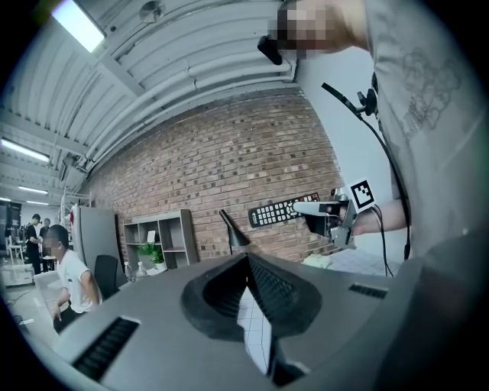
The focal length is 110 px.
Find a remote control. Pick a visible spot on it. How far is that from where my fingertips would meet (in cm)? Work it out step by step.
Where the fingertips would meet: at (252, 248), depth: about 11.0 cm
Remote control: at (277, 212), depth: about 26.9 cm
Ahead = object depth - fingertip depth = 26.9 - 11.0 = 15.9 cm
Right of the fingertips: about 7.2 cm
Down from the fingertips: about -1.2 cm
Total distance = sqrt(ahead^2 + right^2 + down^2) = sqrt(15.9^2 + 7.2^2 + (-1.2)^2) = 17.5 cm
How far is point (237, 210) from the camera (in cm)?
92.2
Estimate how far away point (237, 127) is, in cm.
102.3
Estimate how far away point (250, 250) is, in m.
0.868
